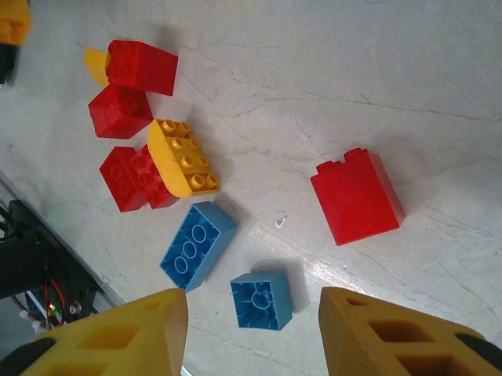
> If the small upturned blue lego at (x=261, y=301) is to end up where the red lego at (x=357, y=197) is now, must it go right or left in the camera view?
right
> With y measured upward from the image's bottom edge, which of the red lego at (x=357, y=197) or the small upturned blue lego at (x=261, y=301) comes first when sorting by y ascending?
the small upturned blue lego
> In a mirror-image copy of the picture, is the small upturned blue lego at (x=261, y=301) farther left than the red lego at (x=357, y=197)?
no
> After turning the picture upside down, would the red lego at (x=357, y=197) end up nearer the top edge than the small upturned blue lego at (x=261, y=301)?
no
> A gripper starting at the camera moves straight at a fixed speed. Which of the upturned long blue lego at (x=198, y=244) or the red lego at (x=357, y=197) takes less time to reach?
the red lego
